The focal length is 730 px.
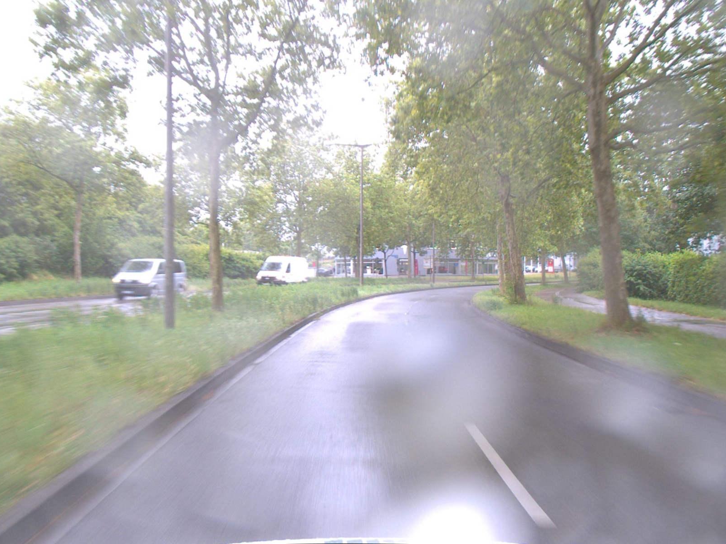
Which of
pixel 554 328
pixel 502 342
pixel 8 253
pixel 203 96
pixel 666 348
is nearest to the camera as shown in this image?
pixel 666 348

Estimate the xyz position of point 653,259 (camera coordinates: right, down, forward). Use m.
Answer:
(17.47, -0.69, 44.55)

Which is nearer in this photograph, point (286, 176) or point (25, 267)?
point (25, 267)

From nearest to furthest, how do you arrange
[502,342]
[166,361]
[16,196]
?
1. [166,361]
2. [502,342]
3. [16,196]

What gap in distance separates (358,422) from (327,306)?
799 inches

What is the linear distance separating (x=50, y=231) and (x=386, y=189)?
37.3m

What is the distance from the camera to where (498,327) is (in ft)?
70.5

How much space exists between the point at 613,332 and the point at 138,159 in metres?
29.6

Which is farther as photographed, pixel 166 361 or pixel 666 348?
pixel 666 348

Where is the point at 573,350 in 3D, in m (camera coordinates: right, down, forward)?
(4.27, 1.52, 15.01)

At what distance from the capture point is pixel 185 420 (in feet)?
24.8

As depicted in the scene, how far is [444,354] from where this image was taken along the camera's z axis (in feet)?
46.0

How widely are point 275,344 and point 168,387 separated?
6429 mm

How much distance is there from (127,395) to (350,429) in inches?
91.4

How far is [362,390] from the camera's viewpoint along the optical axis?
966 centimetres

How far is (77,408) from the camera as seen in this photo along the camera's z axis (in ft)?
23.3

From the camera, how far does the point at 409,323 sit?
2184cm

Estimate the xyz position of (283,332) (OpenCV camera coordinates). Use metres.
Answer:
(-1.81, 1.30, 16.57)

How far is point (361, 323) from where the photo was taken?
70.3 ft

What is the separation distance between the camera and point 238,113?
79.5 ft

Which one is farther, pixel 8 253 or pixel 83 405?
pixel 8 253

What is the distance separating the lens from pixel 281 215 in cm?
7067

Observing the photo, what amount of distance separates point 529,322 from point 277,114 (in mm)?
9951
